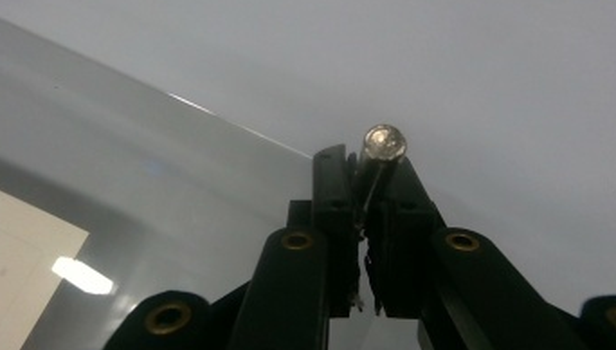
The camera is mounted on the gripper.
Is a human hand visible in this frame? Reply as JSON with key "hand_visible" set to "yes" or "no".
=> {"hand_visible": "no"}
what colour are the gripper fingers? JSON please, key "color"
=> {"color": "black"}
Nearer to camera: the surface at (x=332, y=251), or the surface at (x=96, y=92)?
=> the surface at (x=332, y=251)
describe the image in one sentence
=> A black gripper with jointed fingers holds a small shiny metal pin with a round end, in front of plain grey surfaces with a pale cream panel at the lower left.
